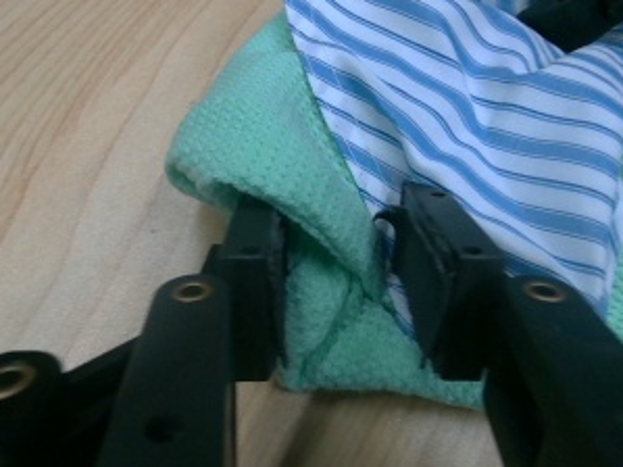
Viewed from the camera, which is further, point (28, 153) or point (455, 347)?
point (28, 153)

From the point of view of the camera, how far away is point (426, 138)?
0.344 ft

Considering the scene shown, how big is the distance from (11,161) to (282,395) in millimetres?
93

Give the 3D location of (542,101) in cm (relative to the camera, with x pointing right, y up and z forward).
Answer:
(5.9, 3.4, 11.4)

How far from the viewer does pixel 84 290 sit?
0.105 meters

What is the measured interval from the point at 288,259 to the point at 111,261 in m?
0.046

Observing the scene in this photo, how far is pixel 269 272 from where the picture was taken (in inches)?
2.89

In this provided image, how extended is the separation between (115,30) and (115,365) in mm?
121

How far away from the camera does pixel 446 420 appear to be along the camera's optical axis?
0.097 meters

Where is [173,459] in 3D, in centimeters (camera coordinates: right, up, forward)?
(-1.4, -2.3, 4.5)

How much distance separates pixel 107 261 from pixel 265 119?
5.2cm

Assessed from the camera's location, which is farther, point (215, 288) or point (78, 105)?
point (78, 105)

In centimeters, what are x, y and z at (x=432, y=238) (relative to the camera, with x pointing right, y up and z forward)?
(2.2, -0.1, 8.2)

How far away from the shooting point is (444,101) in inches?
4.39

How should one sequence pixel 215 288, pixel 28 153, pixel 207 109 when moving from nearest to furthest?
pixel 215 288, pixel 207 109, pixel 28 153

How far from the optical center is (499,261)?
7.2cm

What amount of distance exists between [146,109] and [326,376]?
3.55 inches

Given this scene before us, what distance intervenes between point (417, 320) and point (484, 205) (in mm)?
33

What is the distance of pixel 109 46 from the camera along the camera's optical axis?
0.139 m

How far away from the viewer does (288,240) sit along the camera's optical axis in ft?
0.307

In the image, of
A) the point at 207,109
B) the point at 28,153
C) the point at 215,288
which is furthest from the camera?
the point at 28,153

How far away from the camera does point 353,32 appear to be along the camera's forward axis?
0.367 feet
